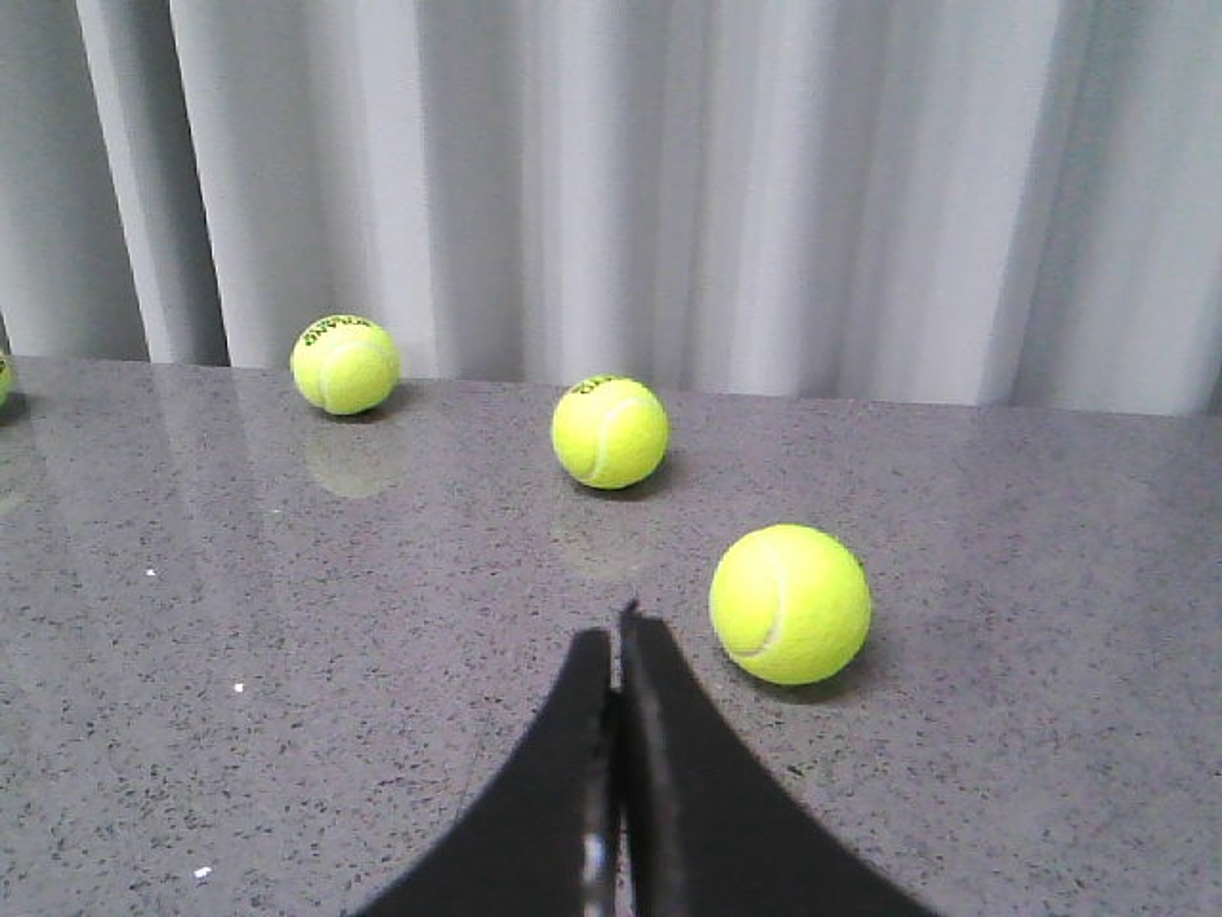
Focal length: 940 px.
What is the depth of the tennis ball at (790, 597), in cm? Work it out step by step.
Physical span ≈ 6.5 cm
Endpoints: (790, 524), (790, 684)
Apparent span = 684 - 524 = 160 px
Depth = focal length * physical span / apparent span = 940 * 6.5 / 160 = 38.2 cm
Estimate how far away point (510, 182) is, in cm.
67.0
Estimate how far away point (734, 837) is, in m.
0.07
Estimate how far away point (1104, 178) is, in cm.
63.1
